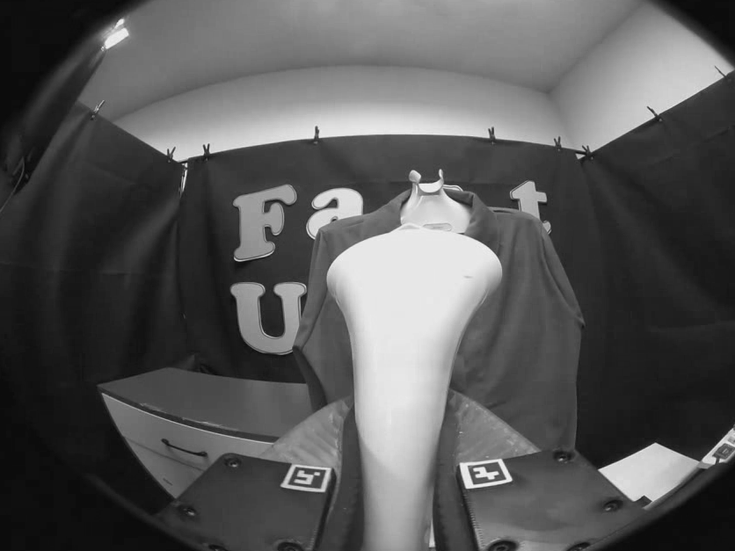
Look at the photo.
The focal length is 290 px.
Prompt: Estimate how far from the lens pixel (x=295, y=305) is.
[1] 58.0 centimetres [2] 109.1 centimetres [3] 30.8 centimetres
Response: 2

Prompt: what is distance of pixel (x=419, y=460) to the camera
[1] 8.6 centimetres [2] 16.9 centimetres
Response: 1

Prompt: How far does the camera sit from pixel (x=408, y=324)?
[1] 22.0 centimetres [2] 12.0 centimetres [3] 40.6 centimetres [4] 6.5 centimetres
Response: 2

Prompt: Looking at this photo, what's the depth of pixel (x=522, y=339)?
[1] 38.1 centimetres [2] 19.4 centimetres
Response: 1

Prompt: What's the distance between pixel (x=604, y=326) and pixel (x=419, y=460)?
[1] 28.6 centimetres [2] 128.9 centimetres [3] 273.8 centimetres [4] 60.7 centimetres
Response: 2

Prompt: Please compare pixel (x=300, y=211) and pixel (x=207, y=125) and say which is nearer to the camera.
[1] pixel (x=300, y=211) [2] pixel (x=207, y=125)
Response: 1

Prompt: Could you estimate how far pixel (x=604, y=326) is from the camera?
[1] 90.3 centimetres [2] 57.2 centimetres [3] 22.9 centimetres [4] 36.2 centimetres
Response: 1

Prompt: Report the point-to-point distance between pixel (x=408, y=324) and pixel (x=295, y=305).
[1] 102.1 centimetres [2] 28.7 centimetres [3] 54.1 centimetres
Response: 1

